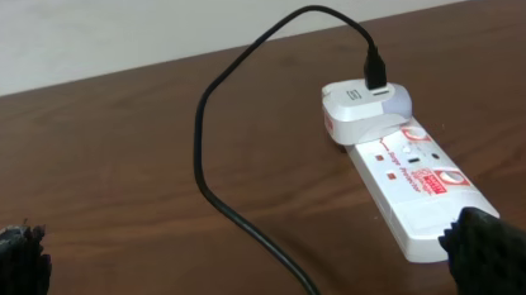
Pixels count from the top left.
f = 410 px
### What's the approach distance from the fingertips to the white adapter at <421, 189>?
The white adapter at <421, 189> is 0.163 m ahead.

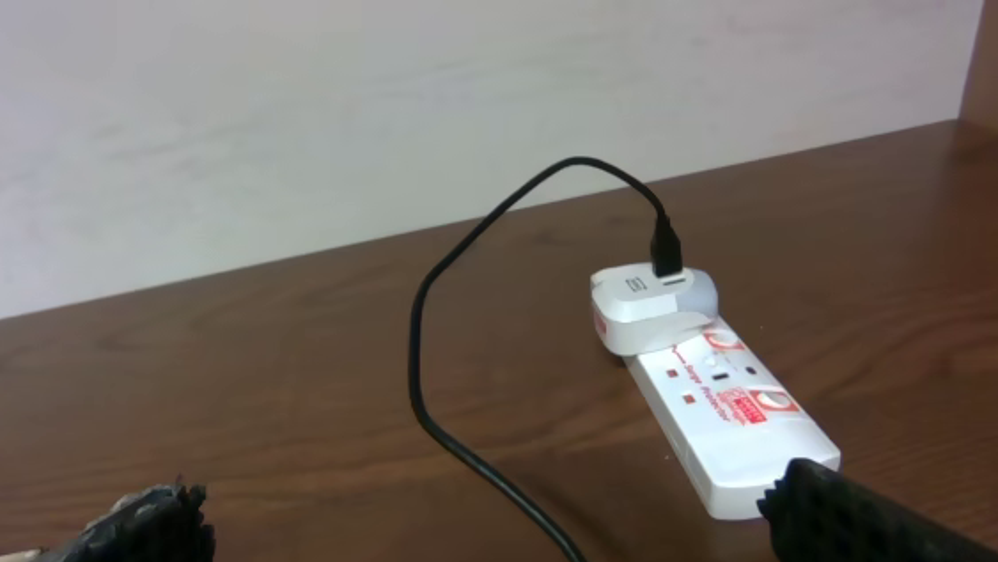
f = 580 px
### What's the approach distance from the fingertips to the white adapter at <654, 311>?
The white adapter at <654, 311> is 0.225 m ahead.

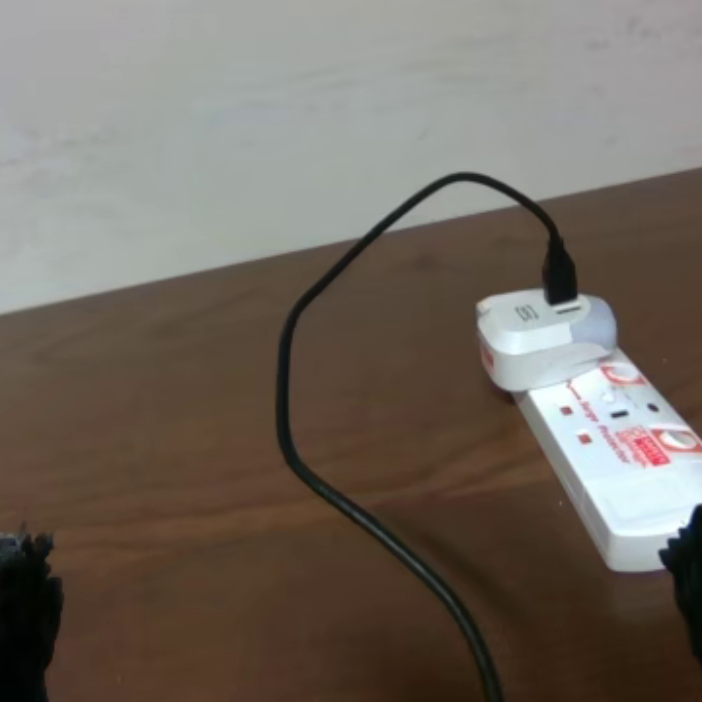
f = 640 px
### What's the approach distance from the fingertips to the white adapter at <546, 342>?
The white adapter at <546, 342> is 0.225 m ahead.

